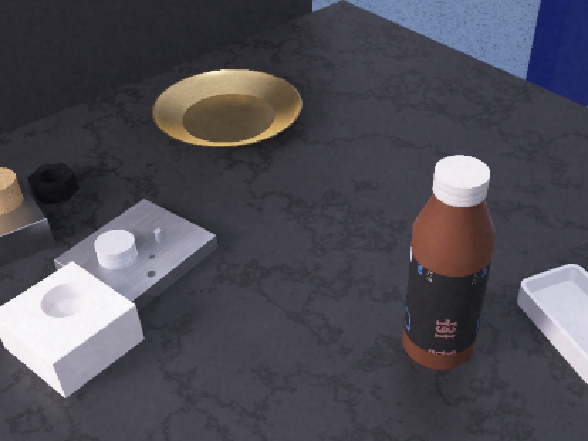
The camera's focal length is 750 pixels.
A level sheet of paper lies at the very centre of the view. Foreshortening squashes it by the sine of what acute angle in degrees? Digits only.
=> 39
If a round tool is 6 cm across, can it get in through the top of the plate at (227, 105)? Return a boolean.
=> True
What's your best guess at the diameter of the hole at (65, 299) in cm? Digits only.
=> 3
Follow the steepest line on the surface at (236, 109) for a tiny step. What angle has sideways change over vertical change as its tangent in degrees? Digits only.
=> 90
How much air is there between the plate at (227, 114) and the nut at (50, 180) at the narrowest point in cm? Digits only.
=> 9
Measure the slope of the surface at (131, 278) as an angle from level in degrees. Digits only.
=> 0
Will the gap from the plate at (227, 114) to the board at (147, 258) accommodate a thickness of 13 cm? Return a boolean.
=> False
